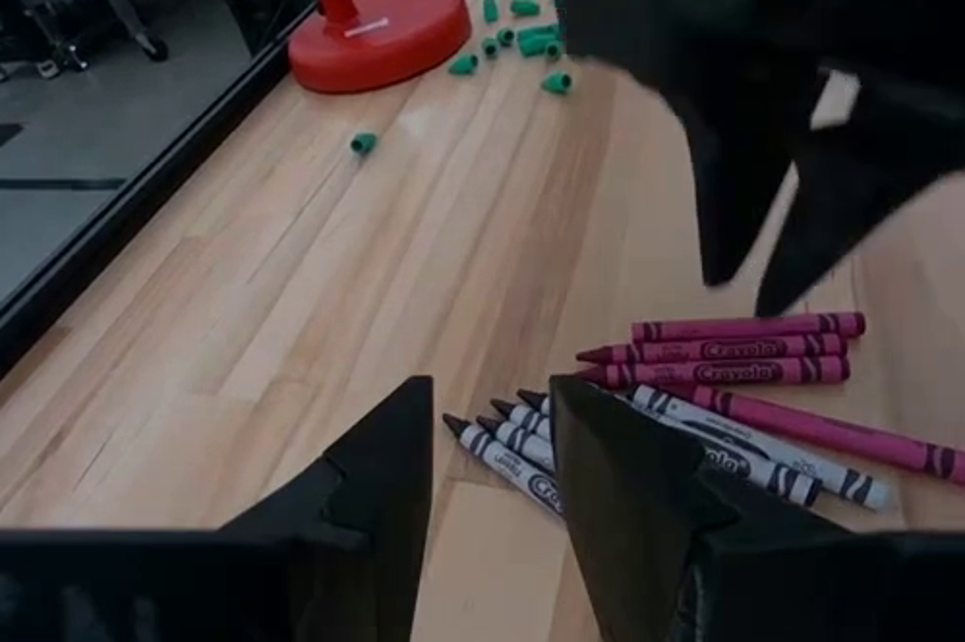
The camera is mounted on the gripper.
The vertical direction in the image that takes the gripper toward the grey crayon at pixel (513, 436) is down.
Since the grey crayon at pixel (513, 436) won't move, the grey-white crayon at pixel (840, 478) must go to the left in the image to meet it.
